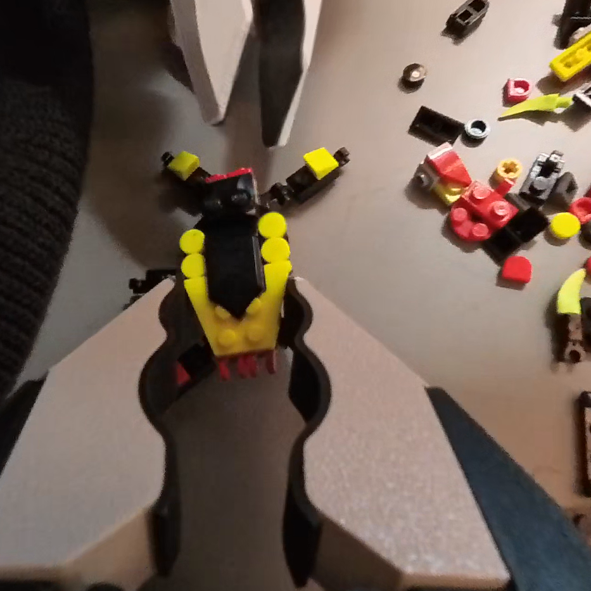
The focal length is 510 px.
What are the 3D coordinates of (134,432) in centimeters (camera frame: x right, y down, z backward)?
(-2.7, 2.3, -7.9)

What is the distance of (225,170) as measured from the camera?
184 mm

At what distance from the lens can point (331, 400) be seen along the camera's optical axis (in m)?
0.090

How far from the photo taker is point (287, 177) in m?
0.182

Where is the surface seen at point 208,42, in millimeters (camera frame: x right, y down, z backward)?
(-24, -63, -132)

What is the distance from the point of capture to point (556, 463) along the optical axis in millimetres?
151

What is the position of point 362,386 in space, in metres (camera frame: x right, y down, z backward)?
(0.011, 0.017, -0.094)

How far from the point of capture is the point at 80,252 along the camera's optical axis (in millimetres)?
174

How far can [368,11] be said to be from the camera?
20.4 cm

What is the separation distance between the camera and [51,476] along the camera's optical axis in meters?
0.070

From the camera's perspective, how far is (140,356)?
0.095 m

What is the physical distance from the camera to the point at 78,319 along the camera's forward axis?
16.6cm
